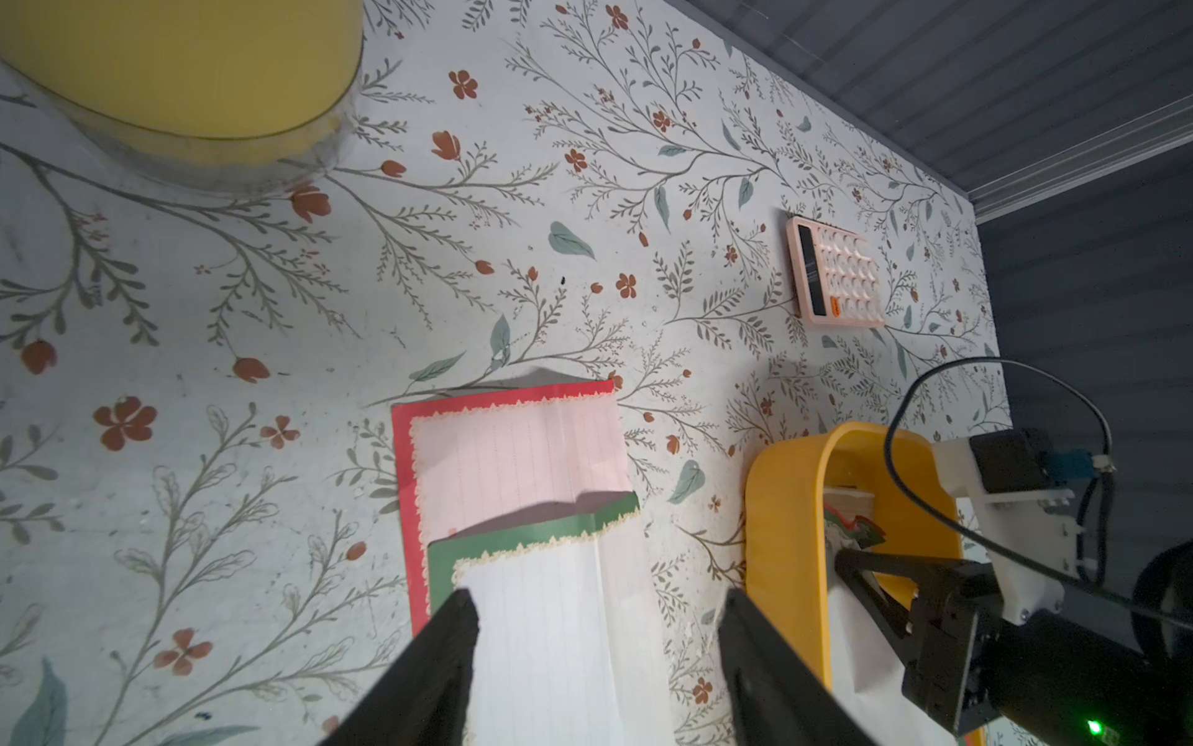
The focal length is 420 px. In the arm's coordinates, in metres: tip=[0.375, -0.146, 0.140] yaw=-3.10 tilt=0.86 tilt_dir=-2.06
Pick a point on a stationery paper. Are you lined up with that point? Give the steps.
Stationery paper: pixel (507, 452)
Spot straight below the gripper: (467, 544)
Gap right in the picture: about 0.017 m
Gap up in the picture: about 0.040 m
Picture right, in the arm's axes = (cos(yaw), sin(yaw)) = (cos(-3.10), sin(-3.10)) = (-0.999, -0.042)
Picture up, in the arm's axes = (-sin(yaw), cos(yaw)) = (0.042, -0.999)
Move = gap right * picture right + gap up * picture up = 0.017 * (-0.999, -0.042) + 0.040 * (0.042, -0.999) = (-0.015, -0.041) m
New position = tip + move = (0.375, -0.146) + (-0.015, -0.041) = (0.360, -0.187) m
Distance to move = sqrt((-0.015)^2 + (-0.041)^2) = 0.044 m
Lined up (within 0.02 m)? 0.044 >= 0.02, so no
